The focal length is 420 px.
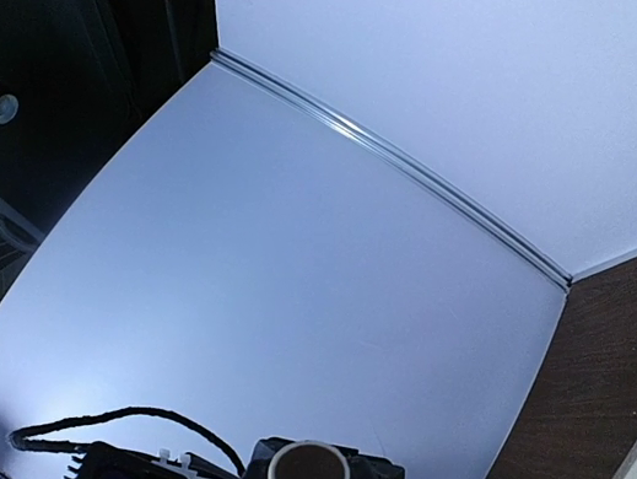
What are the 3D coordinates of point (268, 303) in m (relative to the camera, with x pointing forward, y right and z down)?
(0.716, -0.087, 0.112)

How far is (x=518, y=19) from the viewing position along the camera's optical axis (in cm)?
45.8

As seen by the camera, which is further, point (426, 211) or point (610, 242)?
point (426, 211)

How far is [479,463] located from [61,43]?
2.472 metres

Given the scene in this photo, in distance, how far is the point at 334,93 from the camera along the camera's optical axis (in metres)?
0.811

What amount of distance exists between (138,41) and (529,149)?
8.857ft

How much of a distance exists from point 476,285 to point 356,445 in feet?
1.268

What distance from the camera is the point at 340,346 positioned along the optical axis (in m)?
0.709

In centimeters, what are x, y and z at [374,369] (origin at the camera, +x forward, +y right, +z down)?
(70.4, 10.0, 22.6)

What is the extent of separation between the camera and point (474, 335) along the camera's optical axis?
75.2cm

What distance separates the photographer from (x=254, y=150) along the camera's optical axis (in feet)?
2.678

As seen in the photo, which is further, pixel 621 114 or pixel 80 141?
pixel 80 141

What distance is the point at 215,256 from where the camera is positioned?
73.1 cm

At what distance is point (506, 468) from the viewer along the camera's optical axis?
1.886ft

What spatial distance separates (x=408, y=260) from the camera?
786mm

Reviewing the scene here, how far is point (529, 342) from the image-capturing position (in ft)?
2.494

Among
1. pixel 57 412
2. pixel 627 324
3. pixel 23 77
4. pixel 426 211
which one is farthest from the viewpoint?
pixel 23 77

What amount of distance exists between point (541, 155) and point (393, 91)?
0.284 meters

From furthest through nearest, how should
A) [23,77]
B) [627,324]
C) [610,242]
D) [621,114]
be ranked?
[23,77]
[610,242]
[627,324]
[621,114]

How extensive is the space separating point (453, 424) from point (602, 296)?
358 mm

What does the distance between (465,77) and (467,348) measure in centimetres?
48.4

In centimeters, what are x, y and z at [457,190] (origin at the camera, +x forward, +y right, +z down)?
(83.2, 28.8, -10.2)

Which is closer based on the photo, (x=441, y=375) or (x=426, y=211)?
(x=441, y=375)
